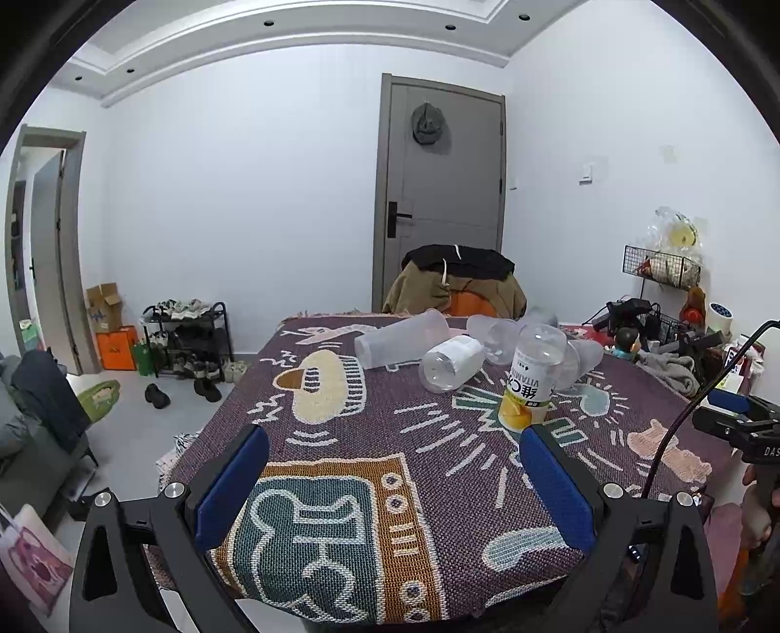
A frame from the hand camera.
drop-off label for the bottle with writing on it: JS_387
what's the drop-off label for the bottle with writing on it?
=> the drop-off label for that bottle is JS_387.
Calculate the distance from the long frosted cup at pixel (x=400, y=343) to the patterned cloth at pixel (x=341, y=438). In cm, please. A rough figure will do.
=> ~22 centimeters
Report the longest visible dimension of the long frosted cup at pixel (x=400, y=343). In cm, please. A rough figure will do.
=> ~17 centimeters
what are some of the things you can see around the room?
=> bottles, cups, a table, a shoe rack, a door
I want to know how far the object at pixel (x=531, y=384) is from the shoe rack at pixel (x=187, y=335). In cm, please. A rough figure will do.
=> ~208 centimeters
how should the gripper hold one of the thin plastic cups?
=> gently, so it doesn't get crushed
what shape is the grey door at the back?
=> a tall rectangle
